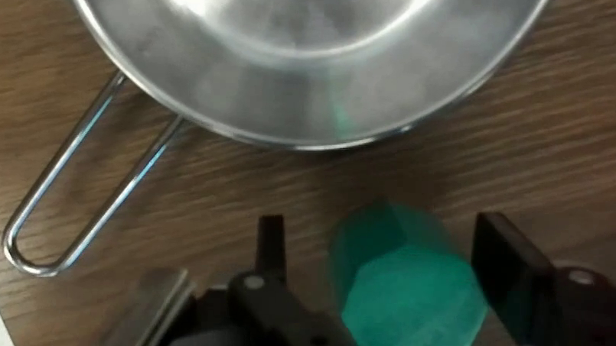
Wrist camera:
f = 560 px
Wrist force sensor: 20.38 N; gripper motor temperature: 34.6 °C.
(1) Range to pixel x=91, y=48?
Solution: around 17.3cm
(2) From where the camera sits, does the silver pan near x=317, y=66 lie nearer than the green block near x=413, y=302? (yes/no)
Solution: no
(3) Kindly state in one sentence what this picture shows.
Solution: The picture shows a robotic gripper around a green object, with a silver pan nearby on a wood-grain surface.
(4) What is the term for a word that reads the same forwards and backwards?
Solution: Such a word is called a palindrome.
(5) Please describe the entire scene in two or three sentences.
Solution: A shiny metal pan with a looped wire handle rests on a brown surface with a wood-grain pattern. Below it in the view is a green, faceted object positioned between the dark fingers of a gripper.
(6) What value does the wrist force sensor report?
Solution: The wrist force sensor reports 20.38 N.
